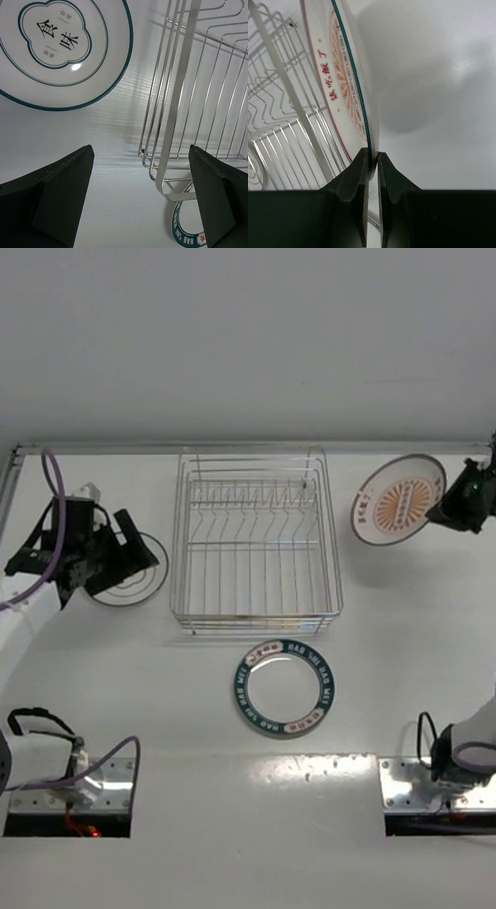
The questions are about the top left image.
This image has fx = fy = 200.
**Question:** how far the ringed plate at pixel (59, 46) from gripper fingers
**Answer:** 0.171 m.

